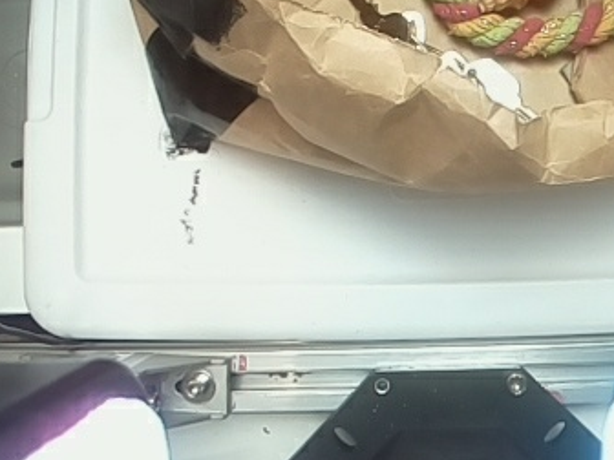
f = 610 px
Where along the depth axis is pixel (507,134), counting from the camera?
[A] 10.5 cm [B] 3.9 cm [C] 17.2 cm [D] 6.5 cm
[C] 17.2 cm
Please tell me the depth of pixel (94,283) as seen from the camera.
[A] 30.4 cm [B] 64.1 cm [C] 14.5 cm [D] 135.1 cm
[A] 30.4 cm
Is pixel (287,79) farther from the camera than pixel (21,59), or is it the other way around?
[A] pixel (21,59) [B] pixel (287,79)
[A] pixel (21,59)
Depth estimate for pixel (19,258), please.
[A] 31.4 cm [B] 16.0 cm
[A] 31.4 cm
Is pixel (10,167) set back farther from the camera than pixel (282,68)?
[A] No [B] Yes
[B] Yes
